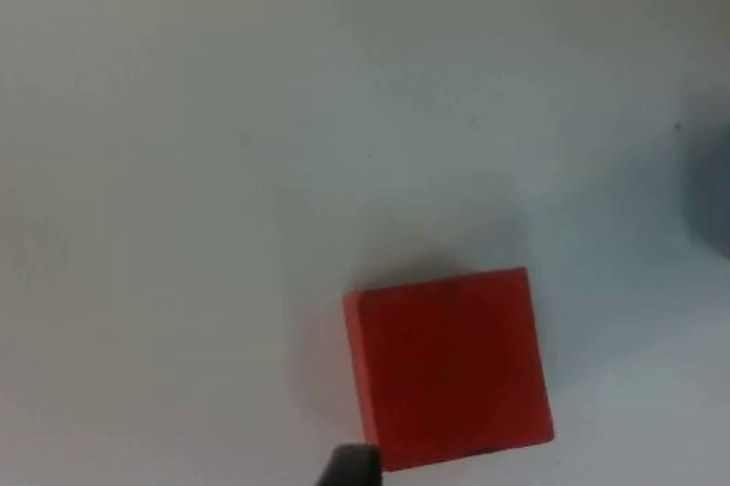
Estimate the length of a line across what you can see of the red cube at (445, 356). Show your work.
Real size: about 4.8 cm
Opposite edges: (433, 282), (463, 457)
Size in the image = sqrt((463 - 433)^2 + (457 - 282)^2) = 178 px
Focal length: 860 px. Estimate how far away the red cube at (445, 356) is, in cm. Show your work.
Distance = focal length * real size / size in the image = 860 * 4.8 / 178 = 23.2 cm
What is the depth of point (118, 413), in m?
0.270
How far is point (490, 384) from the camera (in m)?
0.234
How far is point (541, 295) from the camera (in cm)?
28.9
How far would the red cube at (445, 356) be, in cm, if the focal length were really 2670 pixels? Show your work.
Distance = focal length * real size / size in the image = 2670 * 4.8 / 178 = 72.0 cm
